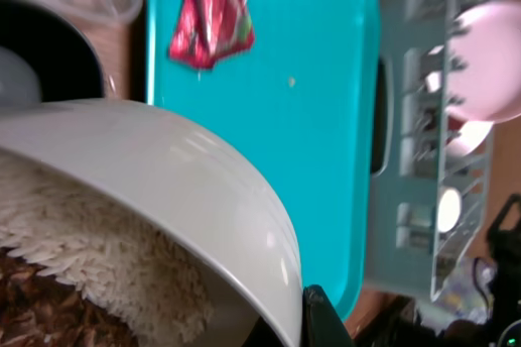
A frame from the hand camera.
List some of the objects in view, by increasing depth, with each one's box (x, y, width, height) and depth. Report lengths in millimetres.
- red snack wrapper: [169, 0, 85, 70]; 210 mm
- turquoise tray: [147, 0, 233, 319]; 311 mm
- gray dish rack: [365, 0, 128, 300]; 430 mm

